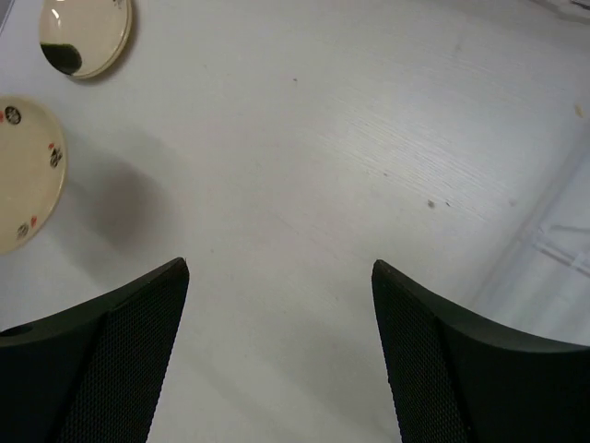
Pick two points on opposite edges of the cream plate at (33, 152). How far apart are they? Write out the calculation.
Physical span ≈ 12.2 cm
Opposite edges: (33, 101), (33, 234)
Apparent span = 234 − 101 = 133 px
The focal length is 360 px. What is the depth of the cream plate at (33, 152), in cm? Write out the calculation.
Distance from the camera = focal length × physical span / apparent span = 360 × 12.2 / 133 = 33.0 cm
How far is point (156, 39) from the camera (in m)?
0.480
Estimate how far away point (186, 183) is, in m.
0.458
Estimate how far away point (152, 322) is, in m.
0.111
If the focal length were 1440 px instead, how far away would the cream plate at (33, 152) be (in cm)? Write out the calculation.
Distance from the camera = focal length × physical span / apparent span = 1440 × 12.2 / 133 = 132.1 cm
